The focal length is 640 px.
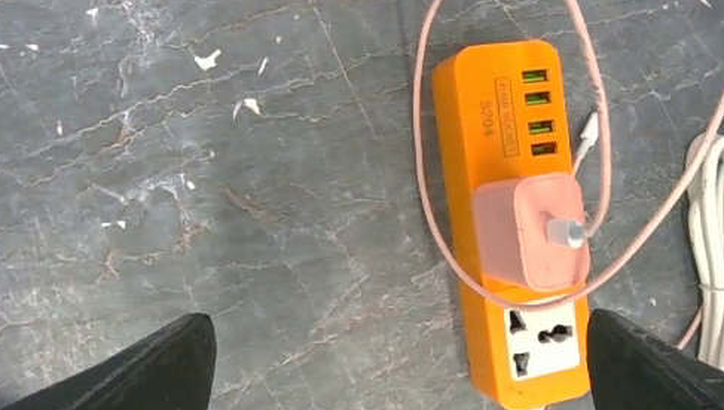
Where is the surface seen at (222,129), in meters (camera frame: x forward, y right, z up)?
(0.277, -0.058, 0.031)

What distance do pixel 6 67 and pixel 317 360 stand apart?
0.170 m

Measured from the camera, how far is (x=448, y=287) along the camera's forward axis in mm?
298

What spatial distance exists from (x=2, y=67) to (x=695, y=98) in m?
0.320

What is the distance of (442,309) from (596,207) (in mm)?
95

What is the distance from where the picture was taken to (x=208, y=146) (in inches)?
10.86

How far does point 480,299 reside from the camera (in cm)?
27.5

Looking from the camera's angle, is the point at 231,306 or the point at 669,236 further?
the point at 669,236

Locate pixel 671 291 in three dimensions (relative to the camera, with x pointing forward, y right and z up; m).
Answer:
(0.325, 0.163, -0.046)

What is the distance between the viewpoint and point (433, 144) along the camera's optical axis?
0.975ft

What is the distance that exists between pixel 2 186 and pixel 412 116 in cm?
16.9

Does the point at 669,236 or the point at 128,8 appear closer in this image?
the point at 128,8

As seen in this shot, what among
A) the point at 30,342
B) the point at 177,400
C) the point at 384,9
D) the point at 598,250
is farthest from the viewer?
the point at 598,250

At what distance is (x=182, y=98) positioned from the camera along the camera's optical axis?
0.274m

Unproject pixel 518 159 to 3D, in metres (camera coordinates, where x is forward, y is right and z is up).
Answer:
(0.272, 0.067, 0.019)

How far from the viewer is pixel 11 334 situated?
0.259m

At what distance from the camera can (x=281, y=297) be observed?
0.282 m

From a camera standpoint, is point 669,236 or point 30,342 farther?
point 669,236

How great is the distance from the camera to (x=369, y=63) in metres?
0.291

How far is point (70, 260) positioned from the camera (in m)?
0.264

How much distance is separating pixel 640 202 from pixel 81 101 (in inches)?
10.33

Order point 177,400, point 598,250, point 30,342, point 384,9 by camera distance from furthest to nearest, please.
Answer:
point 598,250 → point 384,9 → point 30,342 → point 177,400

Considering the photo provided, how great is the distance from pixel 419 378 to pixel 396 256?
58mm
